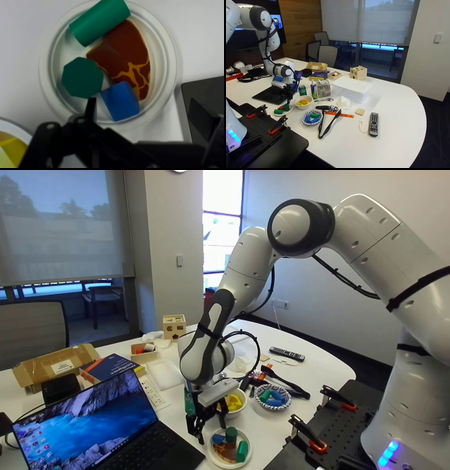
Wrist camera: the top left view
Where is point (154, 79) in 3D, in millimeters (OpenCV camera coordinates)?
(49, -5, 200)

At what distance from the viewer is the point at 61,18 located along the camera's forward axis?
0.607ft

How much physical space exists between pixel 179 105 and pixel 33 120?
169 millimetres

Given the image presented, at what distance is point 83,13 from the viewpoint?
6.78 inches

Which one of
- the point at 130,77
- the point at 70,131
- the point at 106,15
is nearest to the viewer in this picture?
the point at 70,131

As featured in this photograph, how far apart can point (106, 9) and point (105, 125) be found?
4.65 inches

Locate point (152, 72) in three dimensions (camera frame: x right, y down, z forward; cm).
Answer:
(4.8, -1.3, 20.0)

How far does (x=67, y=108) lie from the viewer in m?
0.181

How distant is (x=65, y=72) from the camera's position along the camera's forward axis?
16.4cm

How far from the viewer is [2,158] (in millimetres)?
141

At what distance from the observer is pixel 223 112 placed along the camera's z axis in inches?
7.64

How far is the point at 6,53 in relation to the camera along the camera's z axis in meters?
0.198

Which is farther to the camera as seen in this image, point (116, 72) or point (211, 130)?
point (116, 72)

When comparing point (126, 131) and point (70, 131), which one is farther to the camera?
point (126, 131)

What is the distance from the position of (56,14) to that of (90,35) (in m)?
0.064

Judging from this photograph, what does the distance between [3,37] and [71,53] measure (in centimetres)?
8.3

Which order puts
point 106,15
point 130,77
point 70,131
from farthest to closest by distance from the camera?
point 130,77
point 106,15
point 70,131

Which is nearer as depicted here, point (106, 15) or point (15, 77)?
point (106, 15)

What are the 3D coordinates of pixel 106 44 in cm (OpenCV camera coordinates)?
(-0.6, -4.3, 18.6)

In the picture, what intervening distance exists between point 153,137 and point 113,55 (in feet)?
0.340

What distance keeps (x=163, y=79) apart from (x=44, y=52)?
0.442ft

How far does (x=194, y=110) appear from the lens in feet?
0.488

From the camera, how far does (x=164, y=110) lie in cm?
20.0
